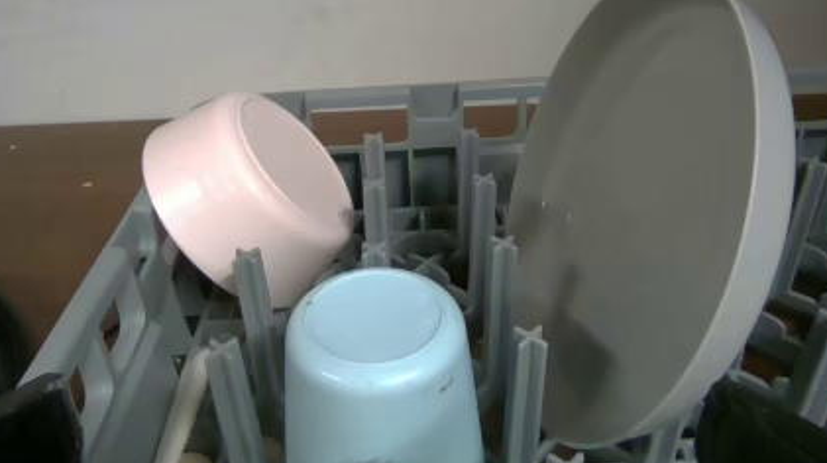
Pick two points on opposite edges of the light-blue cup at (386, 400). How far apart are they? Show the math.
True size ≈ 6.1 cm
Edges: (285, 400), (474, 400)
Size in pixels = 474 − 285 = 189 px
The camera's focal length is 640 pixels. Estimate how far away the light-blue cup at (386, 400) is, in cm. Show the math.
Depth = focal length × true size ÷ size in pixels = 640 × 6.1 ÷ 189 = 20.7 cm
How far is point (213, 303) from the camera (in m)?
0.360
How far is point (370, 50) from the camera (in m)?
0.610
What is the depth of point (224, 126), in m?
0.308
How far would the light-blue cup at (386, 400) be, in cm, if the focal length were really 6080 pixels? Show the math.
Depth = focal length × true size ÷ size in pixels = 6080 × 6.1 ÷ 189 = 196.2 cm
